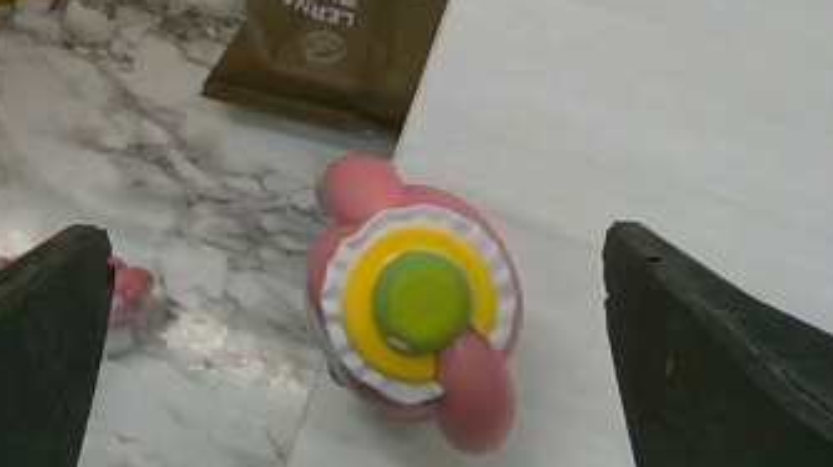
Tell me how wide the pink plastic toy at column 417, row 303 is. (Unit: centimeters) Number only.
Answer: 4
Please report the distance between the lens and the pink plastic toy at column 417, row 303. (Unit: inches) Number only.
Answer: 6
